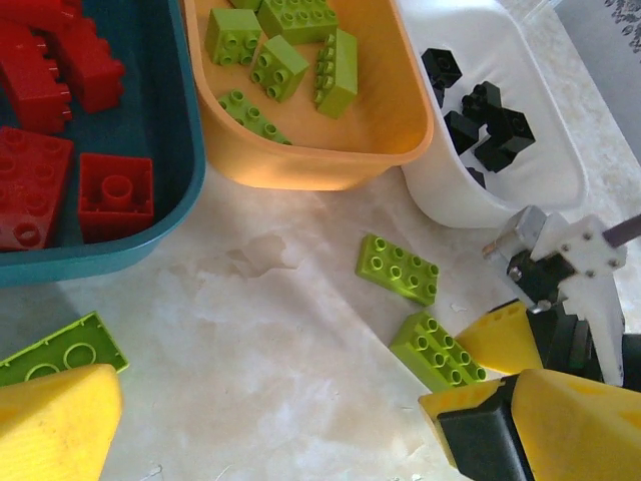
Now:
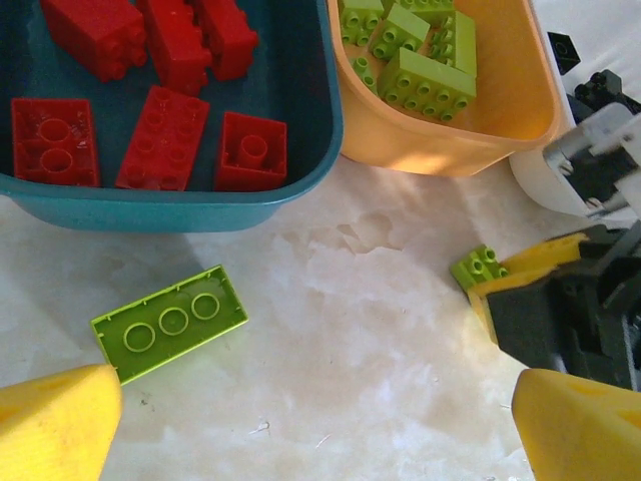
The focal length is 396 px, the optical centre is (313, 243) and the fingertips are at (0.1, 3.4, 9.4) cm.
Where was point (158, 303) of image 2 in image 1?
[25, 362]
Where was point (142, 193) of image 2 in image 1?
out of view
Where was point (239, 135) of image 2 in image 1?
[99, 177]
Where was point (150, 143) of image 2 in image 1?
[2, 192]
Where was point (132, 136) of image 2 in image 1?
out of view
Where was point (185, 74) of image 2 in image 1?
[41, 112]
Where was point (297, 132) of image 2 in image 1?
[170, 164]
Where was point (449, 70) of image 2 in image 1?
[330, 88]
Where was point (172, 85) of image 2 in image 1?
[27, 125]
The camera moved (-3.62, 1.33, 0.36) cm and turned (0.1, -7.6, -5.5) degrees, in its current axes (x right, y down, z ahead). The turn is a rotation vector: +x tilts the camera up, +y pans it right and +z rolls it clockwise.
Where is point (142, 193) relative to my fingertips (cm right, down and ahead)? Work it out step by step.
Same point in image 1: out of view, so can't triangulate
Estimated depth ≈ 14.3 cm
Right of the camera = (x − centre x) × depth ÷ focal length = (142 − 313) × 14.3 ÷ 396 = -6.2 cm
Down from the camera = (y − centre y) × depth ÷ focal length = (193 − 243) × 14.3 ÷ 396 = -1.8 cm
Offset = (right, down, depth) − fingertips = (-6.2, -1.8, 14.3) − (0.1, 3.4, 9.4) = (-6.3, -5.2, 4.9) cm
Would closing now pinch that exact spot? no
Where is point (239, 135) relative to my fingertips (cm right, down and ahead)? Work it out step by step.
Same point in image 1: (99, 177)
Lens distortion: small
With the camera's turn undone = (99, 177) rotated by (-0.1, 7.6, 5.5) degrees = (169, 165)
Parallax in x = 169 − 239 = -70 px
Pixels from centre = 169 − 313 = -144 px
Depth = (focal length × move right − pixels from centre × move ahead) ÷ parallax = (396 × (-3.62) − (-144) × 0.36) ÷ (-70) = (-1433.52 − (-51.84)) ÷ (-70) = -1381.68 ÷ (-70) = 19.7 cm
Right of the camera = (x − centre x) × depth ÷ focal length = (239 − 313) × 19.7 ÷ 396 = -3.7 cm
Down from the camera = (y − centre y) × depth ÷ focal length = (135 − 243) × 19.7 ÷ 396 = -5.4 cm
Offset = (right, down, depth) − fingertips = (-3.7, -5.4, 19.7) − (0.1, 3.4, 9.4) = (-3.8, -8.8, 10.3) cm
Would closing now pinch that exact spot? no
